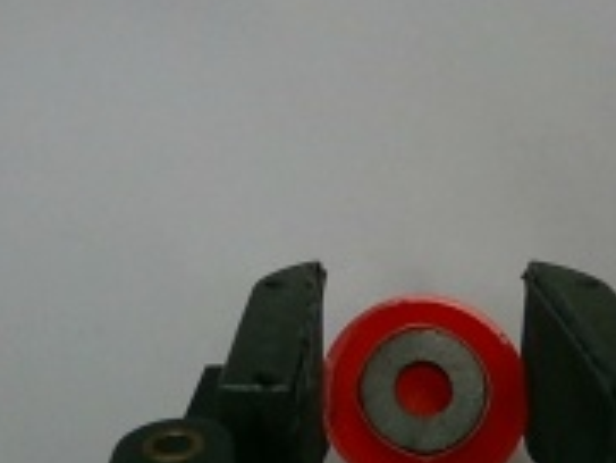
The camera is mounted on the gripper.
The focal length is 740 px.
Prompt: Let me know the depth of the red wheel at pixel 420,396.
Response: around 9 centimetres

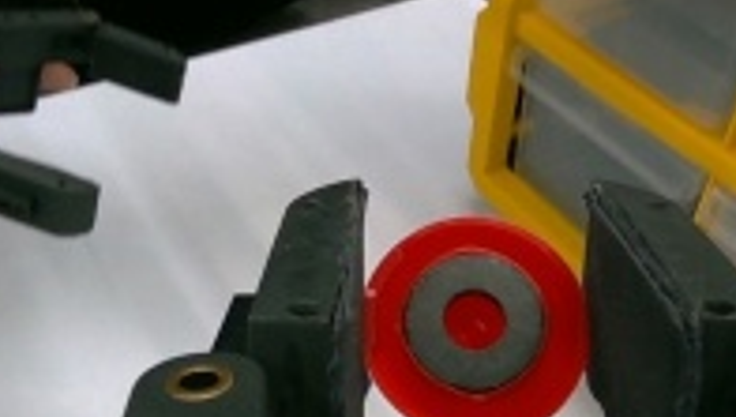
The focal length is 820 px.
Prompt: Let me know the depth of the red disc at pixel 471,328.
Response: around 10 centimetres

